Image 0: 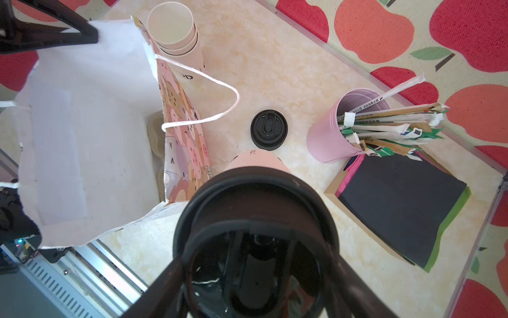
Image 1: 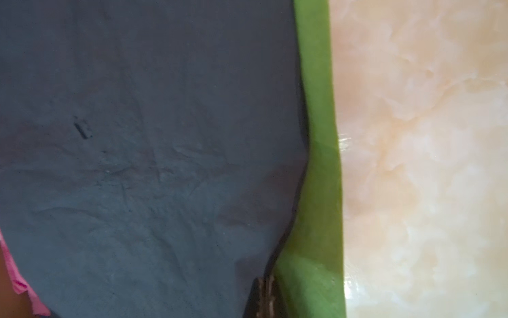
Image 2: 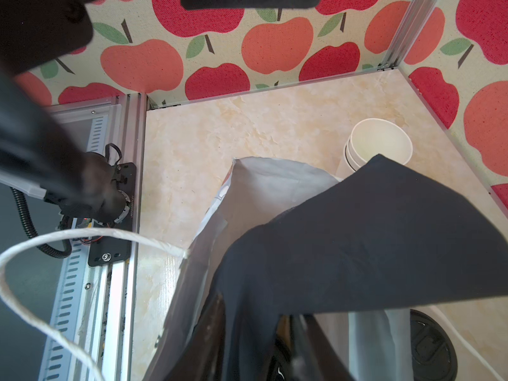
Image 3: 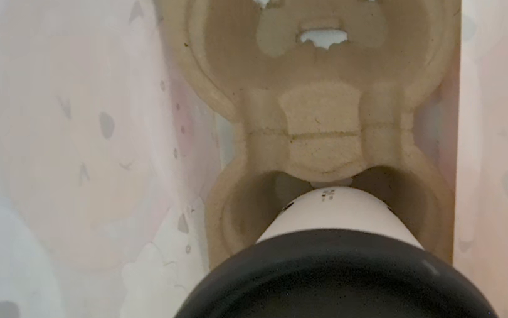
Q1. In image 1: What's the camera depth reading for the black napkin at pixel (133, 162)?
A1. Approx. 12.8cm.

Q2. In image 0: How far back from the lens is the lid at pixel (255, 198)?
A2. Approx. 7.9cm.

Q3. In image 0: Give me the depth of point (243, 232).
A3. Approx. 7.2cm.

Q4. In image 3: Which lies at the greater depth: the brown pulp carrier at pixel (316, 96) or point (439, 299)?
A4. The brown pulp carrier at pixel (316, 96).

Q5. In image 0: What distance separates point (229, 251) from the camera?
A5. Approx. 7.6cm.

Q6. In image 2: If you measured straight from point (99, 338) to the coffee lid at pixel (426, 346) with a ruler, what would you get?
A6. Approx. 48.4cm.

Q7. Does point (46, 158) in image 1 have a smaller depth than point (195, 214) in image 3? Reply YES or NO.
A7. YES.

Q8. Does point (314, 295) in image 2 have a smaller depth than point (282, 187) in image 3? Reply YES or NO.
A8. YES.

